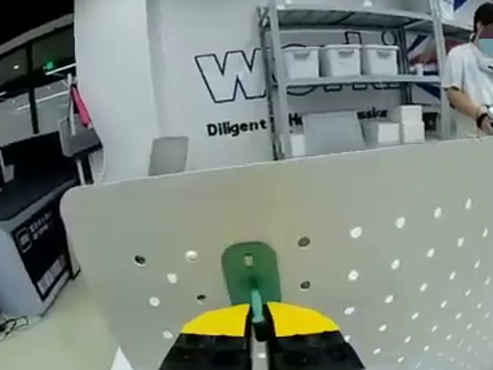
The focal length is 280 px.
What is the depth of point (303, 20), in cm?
205.1
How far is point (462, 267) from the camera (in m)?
0.14
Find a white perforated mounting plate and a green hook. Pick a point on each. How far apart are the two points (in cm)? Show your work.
White perforated mounting plate: at (420, 233), depth ≈ 12.9 cm
Green hook: at (251, 270), depth ≈ 12.3 cm
Offset across the image ≈ 9.1 cm
Depth offset = 12.9 − 12.3 = 0.6 cm
Total distance = √(offset across the image² + depth offset²) = √(9.1² + 0.6²) = 9.1 cm
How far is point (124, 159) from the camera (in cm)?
219.4
